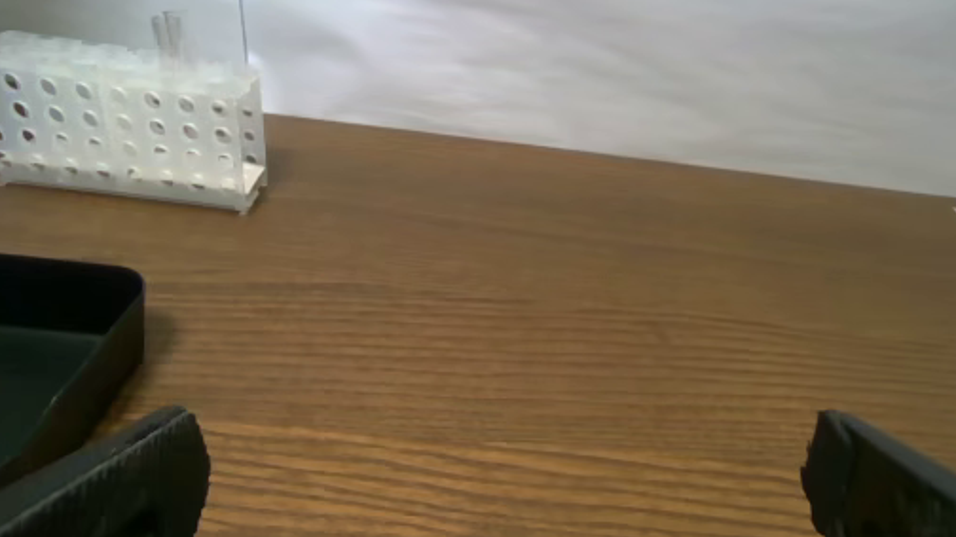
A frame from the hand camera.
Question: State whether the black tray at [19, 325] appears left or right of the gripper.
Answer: To line up with the black tray at [19, 325], the gripper must shift left.

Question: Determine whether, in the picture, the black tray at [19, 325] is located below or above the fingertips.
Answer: The black tray at [19, 325] appears above the fingertips in the picture.

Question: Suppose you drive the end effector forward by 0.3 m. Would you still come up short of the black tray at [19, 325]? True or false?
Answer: False.

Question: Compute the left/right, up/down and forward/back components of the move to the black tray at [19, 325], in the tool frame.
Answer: Measured from the fingertips in the end effector's frame, the black tray at [19, 325] lies 0.261 m to the left, 0.114 m down and 0.193 m forward.

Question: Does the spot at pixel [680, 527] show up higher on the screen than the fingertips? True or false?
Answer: False.

